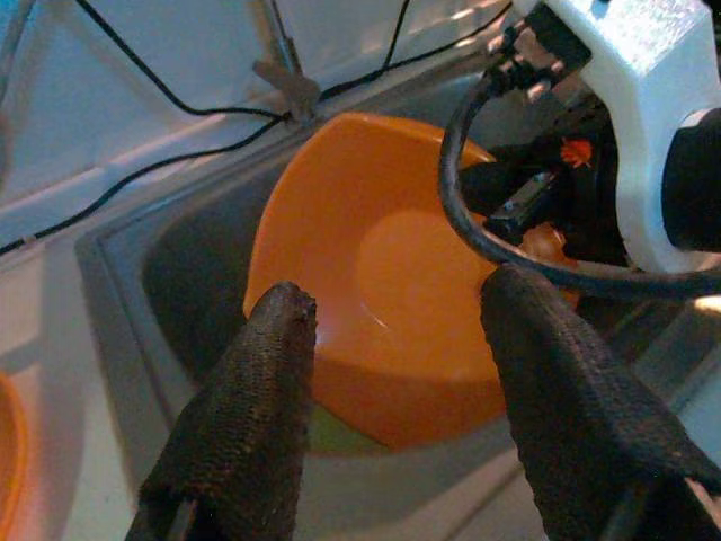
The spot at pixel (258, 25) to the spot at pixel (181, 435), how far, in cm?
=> 50.9 centimetres
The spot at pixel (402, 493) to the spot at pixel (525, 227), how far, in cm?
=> 10.5 centimetres
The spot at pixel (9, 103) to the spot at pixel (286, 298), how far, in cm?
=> 44.2 centimetres
